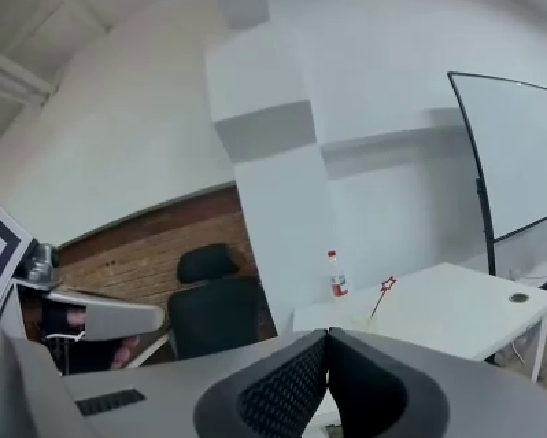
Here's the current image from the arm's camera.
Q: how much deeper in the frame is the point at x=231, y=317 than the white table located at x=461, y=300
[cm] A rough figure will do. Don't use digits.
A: forty-eight centimetres
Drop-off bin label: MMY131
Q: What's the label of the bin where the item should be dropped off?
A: MMY131
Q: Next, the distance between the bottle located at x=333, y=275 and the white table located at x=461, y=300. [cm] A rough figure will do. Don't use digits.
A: forty-seven centimetres
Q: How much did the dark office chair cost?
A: I can't tell the chair's price from a photo.
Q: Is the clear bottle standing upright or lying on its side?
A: Standing upright
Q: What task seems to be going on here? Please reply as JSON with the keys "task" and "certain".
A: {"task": "unclear; a gripper is over a table and not holding anything visible", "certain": false}
